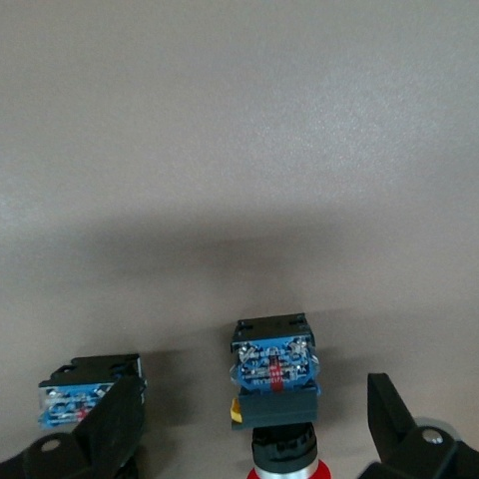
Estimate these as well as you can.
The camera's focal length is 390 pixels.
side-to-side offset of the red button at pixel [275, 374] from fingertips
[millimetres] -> Right: 9 mm.
